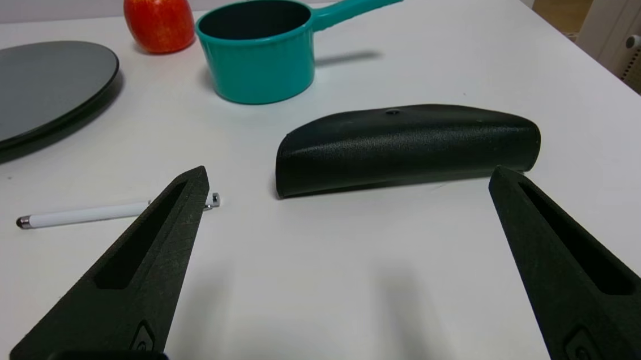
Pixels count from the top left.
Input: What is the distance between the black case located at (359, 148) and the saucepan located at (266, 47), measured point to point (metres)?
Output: 0.139 m.
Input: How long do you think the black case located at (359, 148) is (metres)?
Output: 0.174 m.
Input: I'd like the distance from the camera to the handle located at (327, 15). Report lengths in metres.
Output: 0.345 m.
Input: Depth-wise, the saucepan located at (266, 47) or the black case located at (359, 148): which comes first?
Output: The black case.
